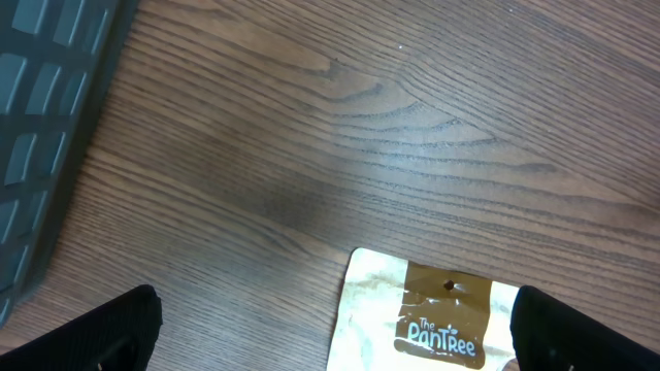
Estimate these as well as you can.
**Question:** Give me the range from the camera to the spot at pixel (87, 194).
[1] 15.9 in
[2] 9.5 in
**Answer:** 2

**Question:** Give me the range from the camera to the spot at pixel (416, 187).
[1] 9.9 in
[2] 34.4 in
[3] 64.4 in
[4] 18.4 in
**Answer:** 1

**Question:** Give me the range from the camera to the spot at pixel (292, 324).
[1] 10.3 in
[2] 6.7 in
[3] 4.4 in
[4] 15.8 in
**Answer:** 1

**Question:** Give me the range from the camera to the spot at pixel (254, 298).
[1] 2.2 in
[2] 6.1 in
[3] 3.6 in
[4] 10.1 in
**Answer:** 4

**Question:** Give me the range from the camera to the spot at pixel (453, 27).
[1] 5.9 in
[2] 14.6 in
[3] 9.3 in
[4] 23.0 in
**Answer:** 3

